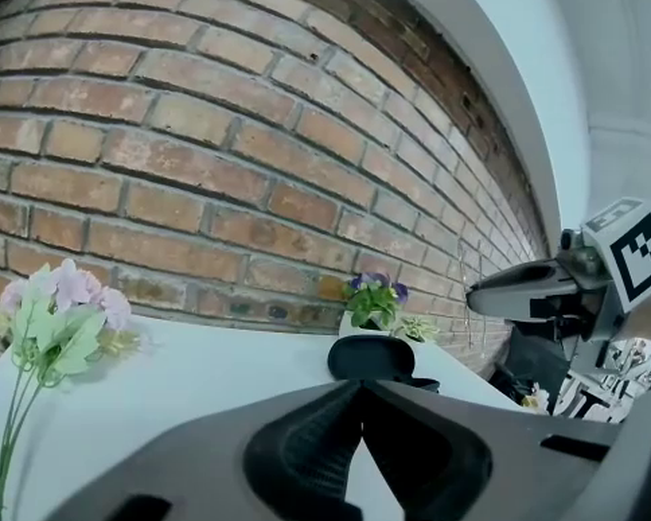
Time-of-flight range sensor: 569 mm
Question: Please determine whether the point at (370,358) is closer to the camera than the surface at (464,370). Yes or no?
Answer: yes

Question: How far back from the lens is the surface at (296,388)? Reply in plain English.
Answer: It's 0.230 metres away.

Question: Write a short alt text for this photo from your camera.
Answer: A gripper reaches over a white surface with flowers and a small potted plant beside a brick wall.

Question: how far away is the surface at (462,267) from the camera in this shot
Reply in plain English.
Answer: Looks like 0.526 metres.

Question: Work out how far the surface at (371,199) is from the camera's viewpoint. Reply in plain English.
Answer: I'd say 0.351 metres.

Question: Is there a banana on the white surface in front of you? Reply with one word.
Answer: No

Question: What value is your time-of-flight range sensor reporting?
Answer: The time-of-flight range sensor is reporting 569 mm.

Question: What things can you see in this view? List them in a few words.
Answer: Brick wall, flowers, potted plant, white surface, black object, gripper

